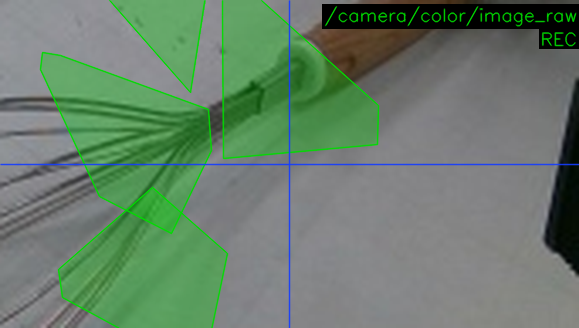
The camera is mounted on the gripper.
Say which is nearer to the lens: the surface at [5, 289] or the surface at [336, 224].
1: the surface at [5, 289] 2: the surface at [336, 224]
1
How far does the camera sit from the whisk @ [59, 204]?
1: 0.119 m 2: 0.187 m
2
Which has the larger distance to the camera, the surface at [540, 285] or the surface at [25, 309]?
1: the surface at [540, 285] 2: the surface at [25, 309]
1
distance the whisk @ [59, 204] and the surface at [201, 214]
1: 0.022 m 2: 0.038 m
2
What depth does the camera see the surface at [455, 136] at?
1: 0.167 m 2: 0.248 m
2
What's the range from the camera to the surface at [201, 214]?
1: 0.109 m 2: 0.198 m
2
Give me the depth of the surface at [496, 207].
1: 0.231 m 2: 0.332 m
1
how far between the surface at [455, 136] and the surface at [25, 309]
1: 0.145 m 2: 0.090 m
1
